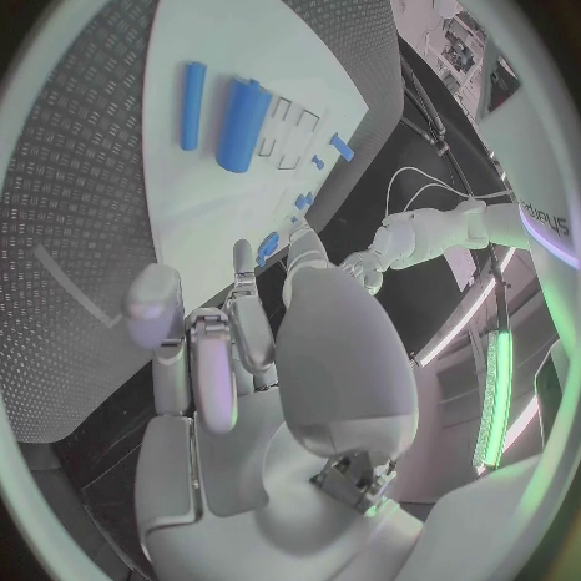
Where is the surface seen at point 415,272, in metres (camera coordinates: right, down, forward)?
(0.778, -0.088, 0.885)

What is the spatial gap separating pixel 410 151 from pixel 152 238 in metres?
0.892

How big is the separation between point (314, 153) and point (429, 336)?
1214 mm

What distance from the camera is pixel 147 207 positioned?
0.350 feet

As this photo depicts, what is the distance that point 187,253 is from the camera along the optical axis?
18.8 centimetres

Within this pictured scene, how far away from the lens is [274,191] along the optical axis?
0.820 ft

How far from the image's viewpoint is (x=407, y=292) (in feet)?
3.061

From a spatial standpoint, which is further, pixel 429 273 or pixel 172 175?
pixel 429 273

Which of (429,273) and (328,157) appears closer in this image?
(328,157)

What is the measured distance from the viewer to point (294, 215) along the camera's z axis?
39.0 centimetres

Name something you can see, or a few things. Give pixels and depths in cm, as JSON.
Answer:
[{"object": "cylinder", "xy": [243, 122], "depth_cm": 9.4}]

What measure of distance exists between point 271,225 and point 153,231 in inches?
9.31

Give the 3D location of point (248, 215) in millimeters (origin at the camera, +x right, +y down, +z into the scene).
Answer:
(-63, -93, 244)

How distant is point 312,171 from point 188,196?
0.232 m

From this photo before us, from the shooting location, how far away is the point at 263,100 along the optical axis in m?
0.086

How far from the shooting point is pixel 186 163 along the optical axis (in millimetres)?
109

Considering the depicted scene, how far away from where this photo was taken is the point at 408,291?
0.928 meters

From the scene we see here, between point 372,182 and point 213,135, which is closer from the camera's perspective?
point 213,135
